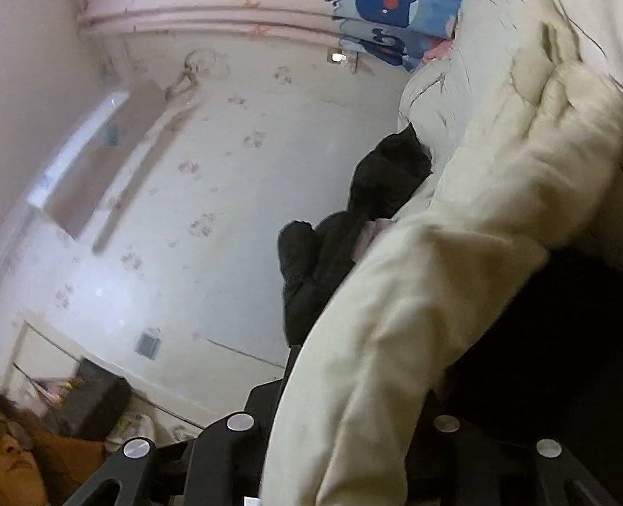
Q: Camera-wise, the black garment at (333,253) or the surface at (87,193), which is closer?
A: the black garment at (333,253)
B: the surface at (87,193)
A: A: the black garment at (333,253)
Q: Does the surface at (95,257) lie beyond 2.8 m of the camera?
A: Yes
B: No
A: B: No
Q: For the log: distance between the black garment at (333,253) and the surface at (95,257)?
A: 0.58 m
B: 1.26 m
A: B: 1.26 m
